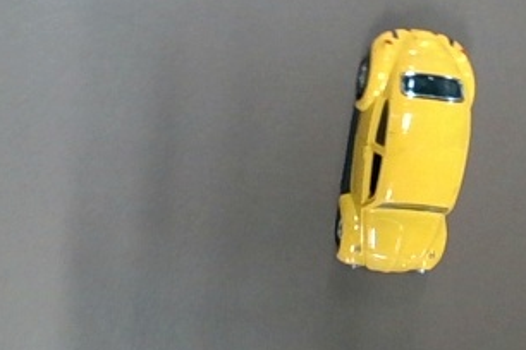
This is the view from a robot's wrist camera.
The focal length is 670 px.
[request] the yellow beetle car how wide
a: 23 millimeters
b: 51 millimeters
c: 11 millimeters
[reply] b: 51 millimeters
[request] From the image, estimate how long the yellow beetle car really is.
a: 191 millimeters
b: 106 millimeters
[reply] b: 106 millimeters
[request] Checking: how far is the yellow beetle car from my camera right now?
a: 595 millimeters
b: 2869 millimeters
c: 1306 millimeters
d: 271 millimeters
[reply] d: 271 millimeters
